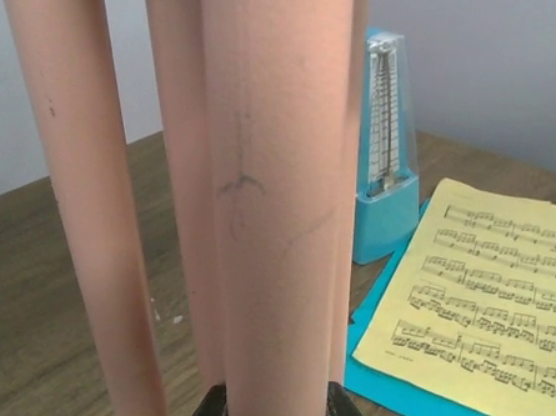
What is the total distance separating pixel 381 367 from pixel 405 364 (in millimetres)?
19

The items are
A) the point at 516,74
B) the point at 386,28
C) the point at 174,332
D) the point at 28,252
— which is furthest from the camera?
the point at 386,28

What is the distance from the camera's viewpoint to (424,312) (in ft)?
1.350

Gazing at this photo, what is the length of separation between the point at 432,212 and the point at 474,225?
44mm

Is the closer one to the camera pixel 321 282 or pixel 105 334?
pixel 321 282

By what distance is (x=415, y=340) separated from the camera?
1.271 feet

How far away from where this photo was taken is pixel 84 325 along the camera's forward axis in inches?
16.09

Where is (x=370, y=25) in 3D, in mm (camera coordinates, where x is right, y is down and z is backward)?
(145, -286, -784)

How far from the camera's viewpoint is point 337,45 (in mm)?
52

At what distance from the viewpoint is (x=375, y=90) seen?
42.0 centimetres

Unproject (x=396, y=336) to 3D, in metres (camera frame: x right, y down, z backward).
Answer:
(0.096, 0.104, -0.390)

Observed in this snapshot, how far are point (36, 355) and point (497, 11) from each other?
66.2 centimetres

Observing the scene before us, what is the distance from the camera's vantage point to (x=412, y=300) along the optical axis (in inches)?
16.66

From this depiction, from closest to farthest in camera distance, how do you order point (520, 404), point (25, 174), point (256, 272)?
point (256, 272), point (520, 404), point (25, 174)

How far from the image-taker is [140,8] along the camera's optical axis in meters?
0.655

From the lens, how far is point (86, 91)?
0.077 metres

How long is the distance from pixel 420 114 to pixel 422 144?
0.109m

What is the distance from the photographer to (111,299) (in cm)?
9.3

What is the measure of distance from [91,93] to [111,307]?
0.134 feet

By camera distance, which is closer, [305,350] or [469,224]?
[305,350]

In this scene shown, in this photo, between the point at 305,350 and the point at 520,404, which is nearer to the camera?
the point at 305,350

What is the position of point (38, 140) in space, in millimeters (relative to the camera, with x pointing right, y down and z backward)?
(-298, -84, -608)

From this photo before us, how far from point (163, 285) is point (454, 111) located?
0.516 m
